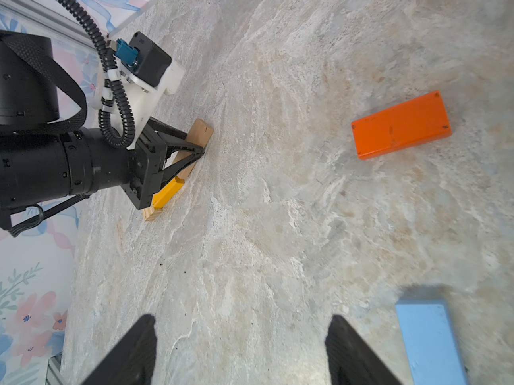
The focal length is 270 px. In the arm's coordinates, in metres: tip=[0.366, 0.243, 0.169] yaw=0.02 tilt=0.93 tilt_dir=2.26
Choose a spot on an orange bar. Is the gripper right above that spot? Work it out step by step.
Orange bar: pixel (400, 125)
Going straight down, the gripper lands at: (370, 282)
Gap right in the image ~ 0.036 m
Gap up in the image ~ 0.108 m
Image right, in the arm's axes = (cos(yaw), sin(yaw)) = (cos(0.02), sin(0.02)) = (1.000, 0.020)
Image up, in the arm's axes = (-sin(yaw), cos(yaw)) = (-0.020, 1.000)
Move = gap right * image right + gap up * image up = 0.036 * (1.000, 0.020) + 0.108 * (-0.020, 1.000) = (0.034, 0.109) m
New position = tip + move = (0.366, 0.243) + (0.034, 0.109) = (0.400, 0.352) m
Length of the move = sqrt(0.034**2 + 0.109**2) = 0.114 m
Lined up (within 0.02 m)? 0.114 >= 0.02, so no
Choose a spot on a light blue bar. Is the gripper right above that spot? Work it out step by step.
Light blue bar: pixel (432, 351)
Going straight down, the gripper lands at: (370, 282)
Gap right in the image ~ 0.038 m
Gap up in the image ~ -0.034 m
Image right, in the arm's axes = (cos(yaw), sin(yaw)) = (cos(0.02), sin(0.02)) = (1.000, 0.020)
Image up, in the arm's axes = (-sin(yaw), cos(yaw)) = (-0.020, 1.000)
Move = gap right * image right + gap up * image up = 0.038 * (1.000, 0.020) + (-0.034) * (-0.020, 1.000) = (0.039, -0.033) m
New position = tip + move = (0.366, 0.243) + (0.039, -0.033) = (0.405, 0.210) m
Length of the move = sqrt(0.039**2 + (-0.033)**2) = 0.051 m
Lined up (within 0.02 m)? 0.051 >= 0.02, so no
